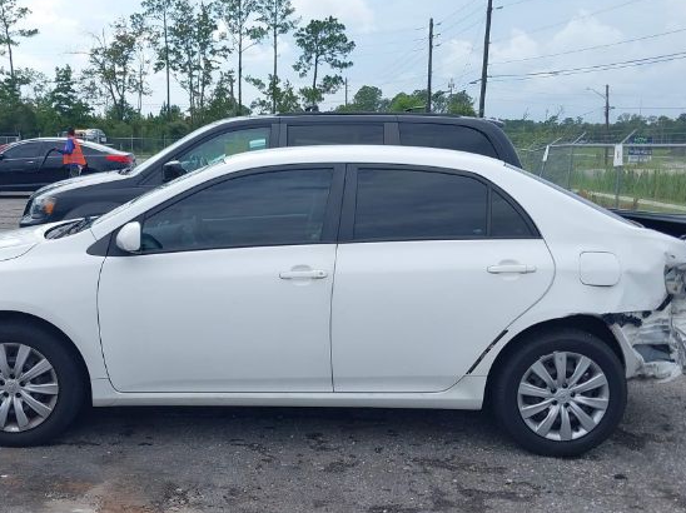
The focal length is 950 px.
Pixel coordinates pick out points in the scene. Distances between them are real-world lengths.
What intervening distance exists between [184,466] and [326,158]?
1881 mm

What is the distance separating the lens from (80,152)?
21.3 metres

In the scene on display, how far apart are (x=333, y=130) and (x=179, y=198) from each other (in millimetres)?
3761

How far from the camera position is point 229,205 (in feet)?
17.4

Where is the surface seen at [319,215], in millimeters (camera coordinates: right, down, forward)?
(-130, -225, 5295)

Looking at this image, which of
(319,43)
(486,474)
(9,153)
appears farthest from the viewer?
(319,43)

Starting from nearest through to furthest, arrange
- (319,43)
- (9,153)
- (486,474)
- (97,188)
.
(486,474) < (97,188) < (9,153) < (319,43)

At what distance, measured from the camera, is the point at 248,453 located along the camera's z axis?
5206 millimetres

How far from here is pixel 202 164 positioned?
944cm

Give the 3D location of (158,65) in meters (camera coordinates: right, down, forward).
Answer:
(-12.44, -12.86, 63.84)

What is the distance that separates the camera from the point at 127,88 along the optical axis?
63980 millimetres

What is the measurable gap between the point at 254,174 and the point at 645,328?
2.31m

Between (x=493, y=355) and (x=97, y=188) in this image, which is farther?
(x=97, y=188)

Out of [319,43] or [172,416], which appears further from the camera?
[319,43]

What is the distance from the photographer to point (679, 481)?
5.02 m

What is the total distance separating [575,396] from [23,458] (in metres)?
3.00

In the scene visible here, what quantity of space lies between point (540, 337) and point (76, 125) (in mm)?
57347

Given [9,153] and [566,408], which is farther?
[9,153]

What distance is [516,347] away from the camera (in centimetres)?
527

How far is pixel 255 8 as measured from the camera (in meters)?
61.1

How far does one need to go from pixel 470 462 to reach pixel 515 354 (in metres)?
0.63

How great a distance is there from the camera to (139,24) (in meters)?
63.3

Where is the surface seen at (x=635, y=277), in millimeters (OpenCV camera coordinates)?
(1567, 113, 5237)
